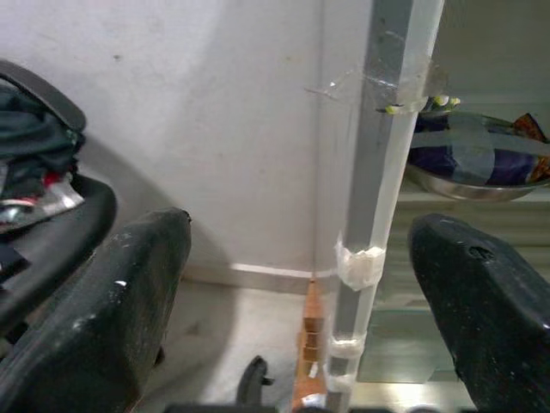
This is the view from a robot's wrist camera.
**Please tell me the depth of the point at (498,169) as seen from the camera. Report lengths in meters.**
0.324

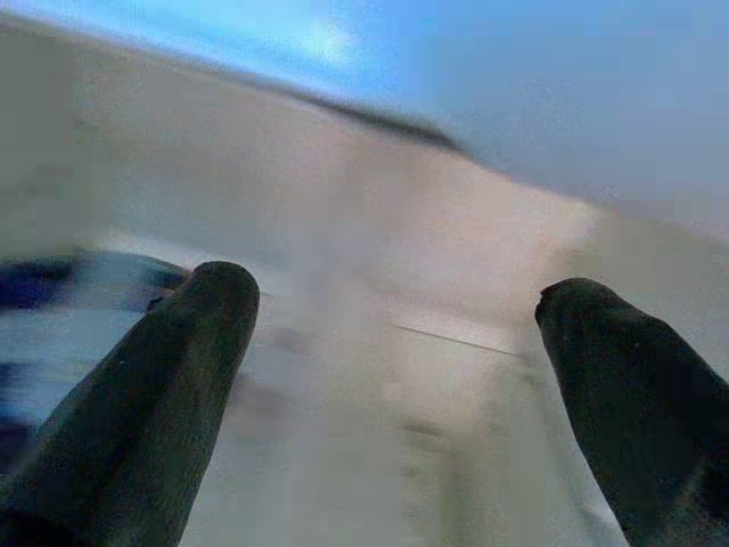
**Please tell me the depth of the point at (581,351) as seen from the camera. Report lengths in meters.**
0.085

